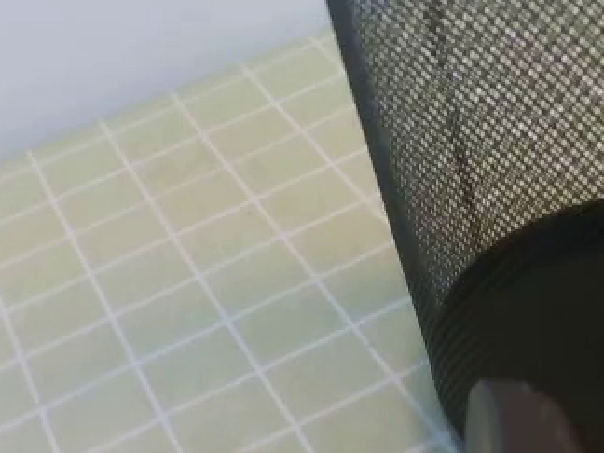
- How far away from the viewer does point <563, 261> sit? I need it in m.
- 0.356 m
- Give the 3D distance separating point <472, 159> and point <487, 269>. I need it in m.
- 0.049 m
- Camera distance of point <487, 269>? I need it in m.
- 0.371 m
